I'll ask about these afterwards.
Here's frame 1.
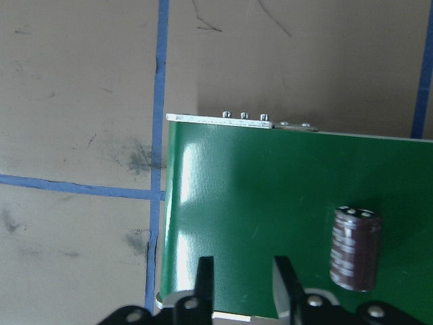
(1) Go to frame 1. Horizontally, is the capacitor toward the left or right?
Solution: Right
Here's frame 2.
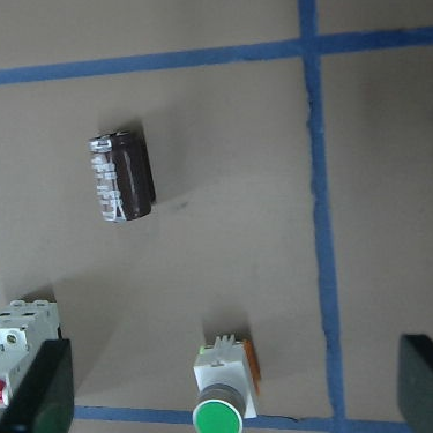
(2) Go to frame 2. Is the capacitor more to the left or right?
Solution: Left
